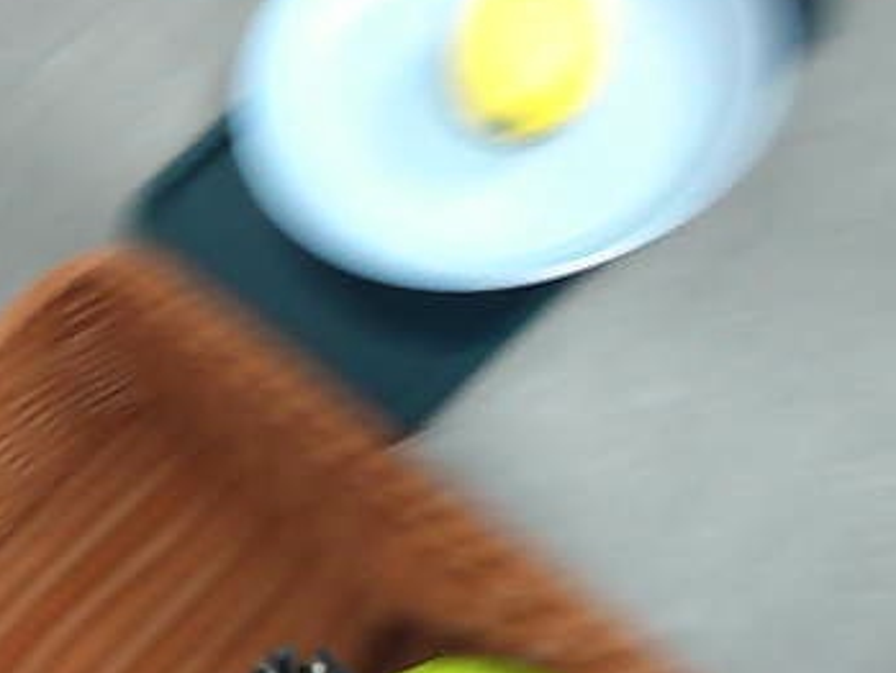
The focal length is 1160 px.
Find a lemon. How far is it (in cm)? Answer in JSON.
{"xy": [532, 29], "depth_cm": 42.2}
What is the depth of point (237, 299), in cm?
46.6
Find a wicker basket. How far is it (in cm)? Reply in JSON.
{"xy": [121, 499], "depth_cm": 44.0}
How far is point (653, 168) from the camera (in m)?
0.440
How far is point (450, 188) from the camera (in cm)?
45.9
